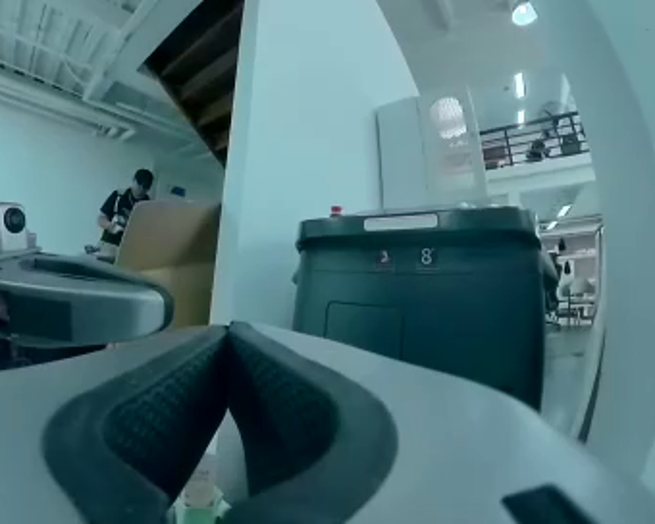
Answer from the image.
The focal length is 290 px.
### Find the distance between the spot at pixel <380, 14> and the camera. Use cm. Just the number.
190.4

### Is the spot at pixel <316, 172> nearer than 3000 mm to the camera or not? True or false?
True

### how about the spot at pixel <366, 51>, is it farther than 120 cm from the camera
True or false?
True

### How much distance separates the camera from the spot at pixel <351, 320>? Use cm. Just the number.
61.5

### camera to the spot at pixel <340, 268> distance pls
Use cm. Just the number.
63.1

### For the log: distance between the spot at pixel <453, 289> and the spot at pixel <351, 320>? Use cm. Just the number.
20.0

